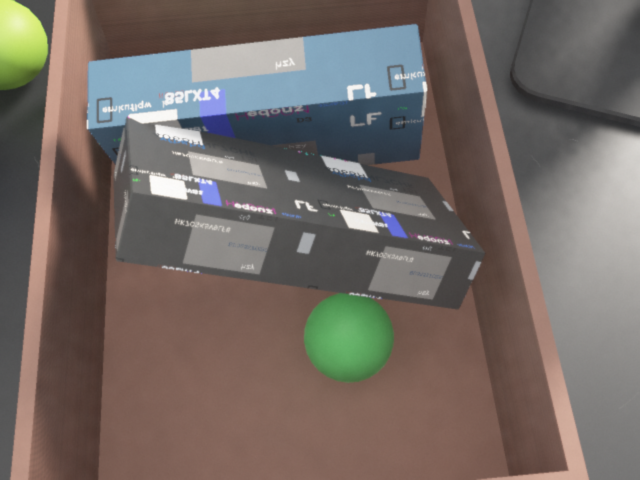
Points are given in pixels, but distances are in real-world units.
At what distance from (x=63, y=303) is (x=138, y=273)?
4.16 inches

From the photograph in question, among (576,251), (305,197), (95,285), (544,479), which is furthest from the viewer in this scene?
(576,251)

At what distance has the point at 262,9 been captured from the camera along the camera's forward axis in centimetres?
59.0

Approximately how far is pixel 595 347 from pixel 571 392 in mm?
36

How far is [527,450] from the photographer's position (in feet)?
1.401

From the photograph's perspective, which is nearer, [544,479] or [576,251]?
[544,479]

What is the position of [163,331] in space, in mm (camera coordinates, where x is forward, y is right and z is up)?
(521, -102, -60)

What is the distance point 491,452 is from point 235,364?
16.7 centimetres

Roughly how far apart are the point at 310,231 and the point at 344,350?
106 millimetres

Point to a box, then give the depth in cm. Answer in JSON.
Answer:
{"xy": [276, 94], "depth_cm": 42.1}

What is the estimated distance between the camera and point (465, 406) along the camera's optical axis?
49.4 cm

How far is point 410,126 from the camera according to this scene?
452mm

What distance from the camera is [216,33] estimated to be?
60.7 cm

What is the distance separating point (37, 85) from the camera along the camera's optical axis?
626mm

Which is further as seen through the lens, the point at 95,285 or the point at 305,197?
the point at 95,285

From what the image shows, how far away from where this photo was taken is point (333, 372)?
1.545 feet

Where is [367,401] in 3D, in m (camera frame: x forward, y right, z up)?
(0.496, 0.030, -0.101)

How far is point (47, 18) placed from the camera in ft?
2.166
